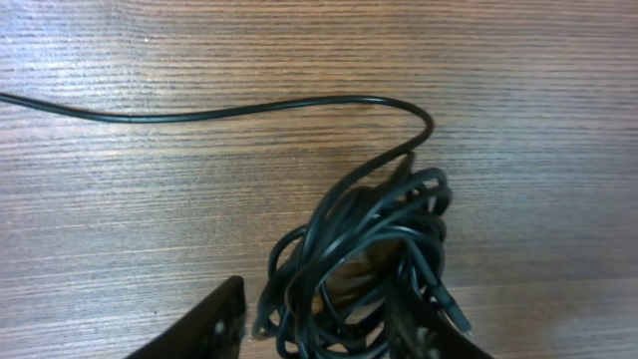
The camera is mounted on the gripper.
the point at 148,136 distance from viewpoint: 14.6 centimetres
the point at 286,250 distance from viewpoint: 16.4 centimetres
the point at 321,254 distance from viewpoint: 12.3 centimetres
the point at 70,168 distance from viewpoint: 14.5 centimetres
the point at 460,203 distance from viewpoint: 17.1 centimetres
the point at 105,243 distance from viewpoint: 15.4 centimetres
